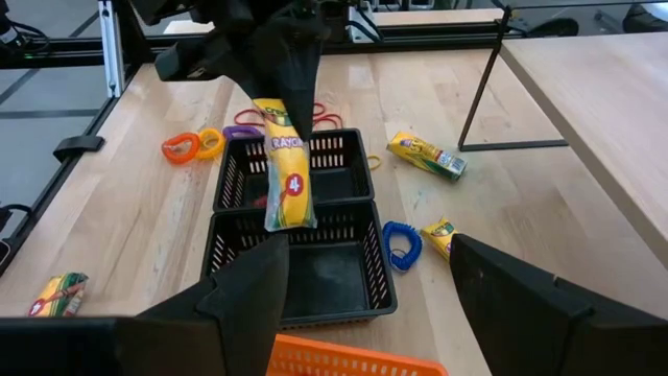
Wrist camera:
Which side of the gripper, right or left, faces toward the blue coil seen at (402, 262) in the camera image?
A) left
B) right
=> B
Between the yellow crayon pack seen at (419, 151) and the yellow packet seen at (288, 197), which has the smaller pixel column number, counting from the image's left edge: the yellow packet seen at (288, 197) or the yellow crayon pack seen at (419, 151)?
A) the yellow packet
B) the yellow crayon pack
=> A
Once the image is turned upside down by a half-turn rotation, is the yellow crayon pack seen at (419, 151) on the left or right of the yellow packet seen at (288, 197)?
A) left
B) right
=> A
